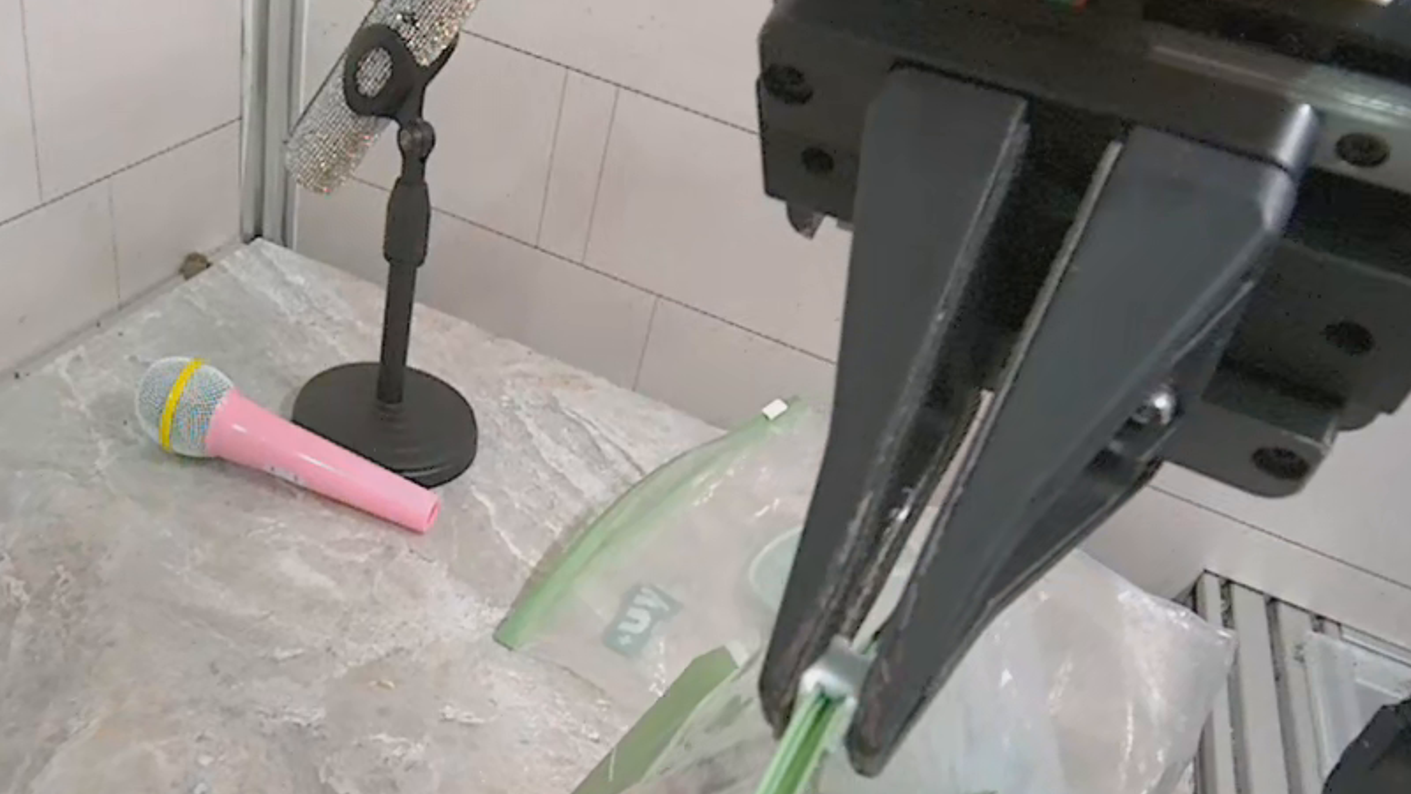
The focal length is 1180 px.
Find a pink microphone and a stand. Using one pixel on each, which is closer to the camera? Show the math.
Pink microphone: at (281, 454), depth ≈ 65.7 cm
Stand: at (401, 60), depth ≈ 59.6 cm
Depths: 59.6 < 65.7
Closer to the camera: stand
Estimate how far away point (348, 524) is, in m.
0.66
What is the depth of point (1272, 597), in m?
0.79
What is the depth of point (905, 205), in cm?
15.6
